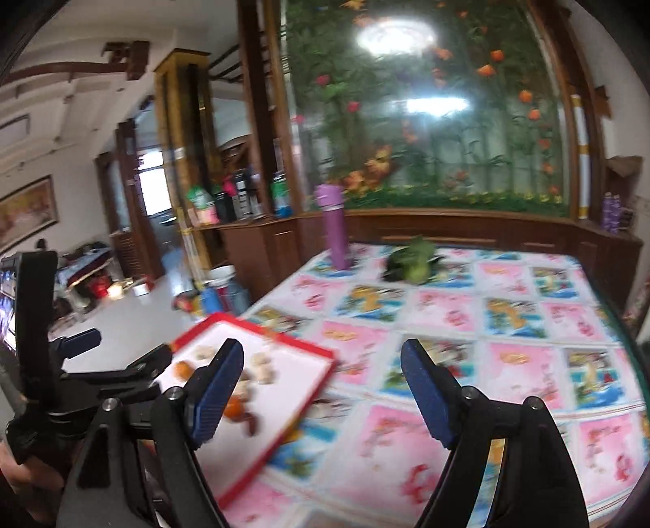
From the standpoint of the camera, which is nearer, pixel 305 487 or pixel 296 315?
pixel 305 487

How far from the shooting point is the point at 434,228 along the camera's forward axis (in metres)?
1.255

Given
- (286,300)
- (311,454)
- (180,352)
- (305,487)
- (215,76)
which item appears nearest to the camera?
(305,487)

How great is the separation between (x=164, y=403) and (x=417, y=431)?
0.259 meters

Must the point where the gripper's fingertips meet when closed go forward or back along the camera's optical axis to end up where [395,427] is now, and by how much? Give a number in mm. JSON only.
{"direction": "forward", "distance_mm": 107}

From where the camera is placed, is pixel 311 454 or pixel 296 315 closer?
pixel 311 454

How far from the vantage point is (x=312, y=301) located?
529mm

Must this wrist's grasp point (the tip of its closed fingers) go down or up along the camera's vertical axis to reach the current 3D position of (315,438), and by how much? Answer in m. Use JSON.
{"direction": "down", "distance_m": 0.148}

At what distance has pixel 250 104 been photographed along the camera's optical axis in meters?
1.380

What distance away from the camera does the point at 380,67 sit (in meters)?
1.035

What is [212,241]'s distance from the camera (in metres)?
2.115

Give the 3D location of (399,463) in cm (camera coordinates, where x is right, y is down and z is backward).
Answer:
(7.9, 19.2, -19.2)

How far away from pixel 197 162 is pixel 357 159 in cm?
143.6

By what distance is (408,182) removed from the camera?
1.315 meters

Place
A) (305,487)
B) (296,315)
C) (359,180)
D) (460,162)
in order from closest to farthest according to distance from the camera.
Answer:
(305,487)
(296,315)
(460,162)
(359,180)

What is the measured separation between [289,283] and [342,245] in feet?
0.545

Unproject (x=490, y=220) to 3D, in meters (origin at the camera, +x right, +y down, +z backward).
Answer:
(0.893, -0.287, -1.085)

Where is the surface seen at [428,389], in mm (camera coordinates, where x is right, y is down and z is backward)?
(41, 45, -84)

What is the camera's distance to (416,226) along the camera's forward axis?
1295 millimetres

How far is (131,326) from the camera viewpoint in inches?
77.34

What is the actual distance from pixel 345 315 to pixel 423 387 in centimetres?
37.7

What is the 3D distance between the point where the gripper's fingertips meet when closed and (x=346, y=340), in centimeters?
28.0

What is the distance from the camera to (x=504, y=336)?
319 millimetres

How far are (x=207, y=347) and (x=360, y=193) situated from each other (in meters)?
1.289

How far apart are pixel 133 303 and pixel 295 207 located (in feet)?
8.192

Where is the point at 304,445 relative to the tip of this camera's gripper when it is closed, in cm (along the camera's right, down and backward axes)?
(-2.0, 15.3, -10.2)

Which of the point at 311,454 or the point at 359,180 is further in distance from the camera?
the point at 359,180
